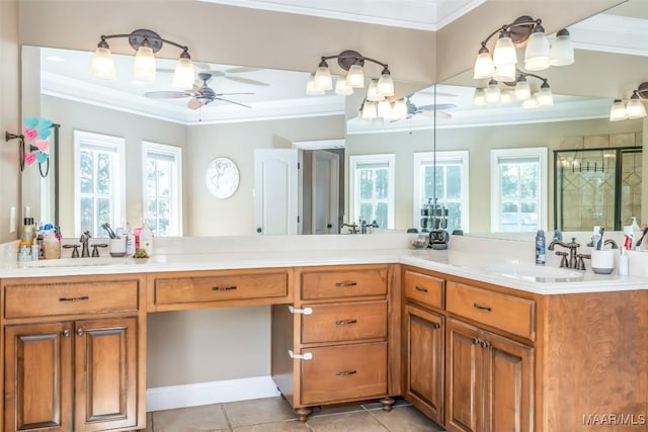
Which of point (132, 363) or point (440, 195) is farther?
point (440, 195)

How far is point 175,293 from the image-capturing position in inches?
95.3

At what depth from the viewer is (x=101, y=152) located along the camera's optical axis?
277cm

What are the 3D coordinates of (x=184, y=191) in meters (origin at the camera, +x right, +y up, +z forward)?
(-0.81, 0.14, 2.94)

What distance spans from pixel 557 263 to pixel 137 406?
2094mm

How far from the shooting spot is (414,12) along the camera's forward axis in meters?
3.25

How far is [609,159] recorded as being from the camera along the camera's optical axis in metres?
2.21

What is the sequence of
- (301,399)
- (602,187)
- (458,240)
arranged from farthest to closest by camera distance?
(458,240) → (301,399) → (602,187)

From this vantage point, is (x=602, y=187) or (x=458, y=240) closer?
(x=602, y=187)

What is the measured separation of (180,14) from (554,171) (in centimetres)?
217

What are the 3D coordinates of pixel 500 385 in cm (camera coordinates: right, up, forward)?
(71, -68, 202)

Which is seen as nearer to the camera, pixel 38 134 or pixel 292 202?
pixel 38 134

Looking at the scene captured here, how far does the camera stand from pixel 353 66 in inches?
121

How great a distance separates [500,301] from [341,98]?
1.72 metres

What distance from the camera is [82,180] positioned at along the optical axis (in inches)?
107

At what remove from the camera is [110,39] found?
2.71 m

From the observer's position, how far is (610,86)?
7.26ft

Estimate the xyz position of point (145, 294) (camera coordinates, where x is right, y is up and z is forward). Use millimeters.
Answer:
(-839, -371, 2361)

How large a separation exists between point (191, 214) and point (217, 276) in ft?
1.92

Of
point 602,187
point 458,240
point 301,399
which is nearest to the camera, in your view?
point 602,187

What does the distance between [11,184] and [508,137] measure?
2566 mm

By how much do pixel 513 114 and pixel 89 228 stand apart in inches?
93.7

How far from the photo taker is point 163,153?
2.90m
